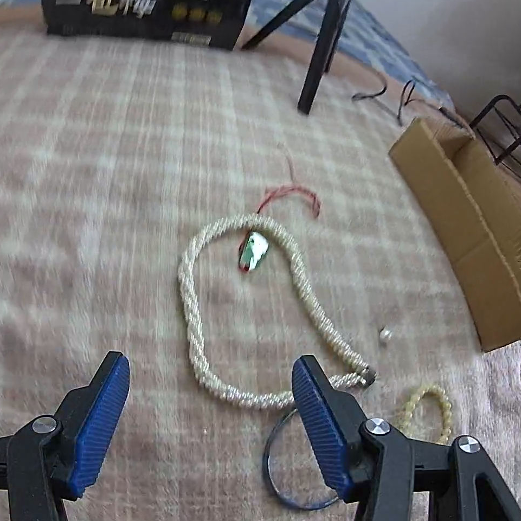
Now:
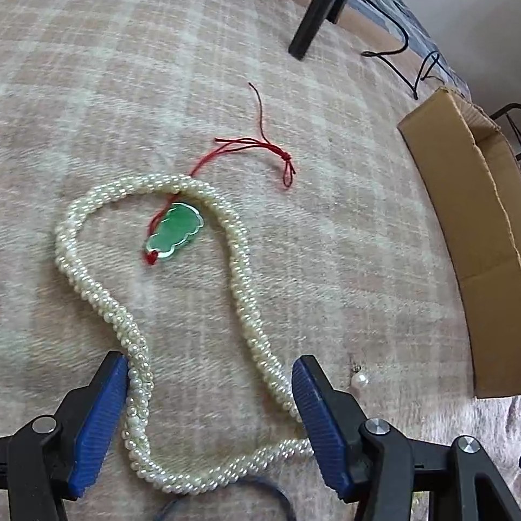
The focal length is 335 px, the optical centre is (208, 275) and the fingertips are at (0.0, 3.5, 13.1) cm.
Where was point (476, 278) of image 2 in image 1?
[463, 258]
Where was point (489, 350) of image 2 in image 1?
[485, 311]
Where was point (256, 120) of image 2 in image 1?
[288, 171]
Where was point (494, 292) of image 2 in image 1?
[479, 266]
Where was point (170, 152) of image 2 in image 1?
[240, 201]
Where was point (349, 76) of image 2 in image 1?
[345, 121]
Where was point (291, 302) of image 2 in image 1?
[332, 287]
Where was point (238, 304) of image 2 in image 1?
[301, 292]
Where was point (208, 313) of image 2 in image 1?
[284, 299]
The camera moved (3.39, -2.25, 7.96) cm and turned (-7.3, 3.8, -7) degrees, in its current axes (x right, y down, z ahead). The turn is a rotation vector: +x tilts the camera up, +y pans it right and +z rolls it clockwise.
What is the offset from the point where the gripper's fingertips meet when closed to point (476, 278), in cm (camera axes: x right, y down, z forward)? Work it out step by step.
Same point in image 1: (463, 258)
Lens distortion: too large to triangulate
Estimated depth ≈ 19.3 cm
Right of the camera ≈ 20.3 cm
Down from the camera ≈ 0.2 cm
Offset = (right, down, depth) − fingertips = (20.3, 0.2, 19.3) − (0.0, 3.5, 13.1) = (20.3, -3.3, 6.2) cm
Between the fingers? no
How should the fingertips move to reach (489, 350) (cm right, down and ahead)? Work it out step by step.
Same point in image 1: (485, 311)
Lens distortion: large, but it has little effect on this depth
Corrected for the turn = (485, 311) rotated by (7.3, -3.8, 7) degrees = (443, 298)
Shift in y = 298 − 350 = -52 px
Pixels from centre = 298 − 275 = 23 px
Depth = (focal length × move down − pixels from centre × move ahead) ÷ shift = (335 × (-2.25) − 23 × 7.96) ÷ (-52) = (-753.75 − 183.08) ÷ (-52) = -936.83 ÷ (-52) = 18.0 cm
Right of the camera ≈ 21.1 cm
Down from the camera ≈ 5.6 cm
Offset = (right, down, depth) − fingertips = (21.1, 5.6, 18.0) − (0.0, 3.5, 13.1) = (21.1, 2.1, 4.9) cm
Between the fingers? no
